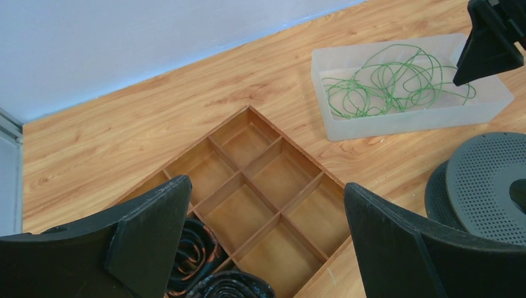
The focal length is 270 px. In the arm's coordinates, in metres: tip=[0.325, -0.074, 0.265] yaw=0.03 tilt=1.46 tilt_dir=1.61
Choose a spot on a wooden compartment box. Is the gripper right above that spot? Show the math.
Wooden compartment box: pixel (267, 198)
Going straight down, the gripper lands at: (284, 269)
Offset right in the image ≈ -0.021 m
Offset up in the image ≈ 0.091 m
Image right, in the arm's axes = (cos(yaw), sin(yaw)) = (cos(0.03), sin(0.03)) = (1.000, 0.030)
Image up, in the arm's axes = (-sin(yaw), cos(yaw)) = (-0.030, 1.000)
Move = offset right × image right + offset up × image up = -0.021 × (1.000, 0.030) + 0.091 × (-0.030, 1.000) = (-0.024, 0.090) m
Target = tip + move = (0.325, -0.074) + (-0.024, 0.090) = (0.301, 0.016) m
Distance to move = √((-0.024)² + 0.090²) = 0.093 m
Lined up (within 0.02 m)? 0.093 ≥ 0.02, so no
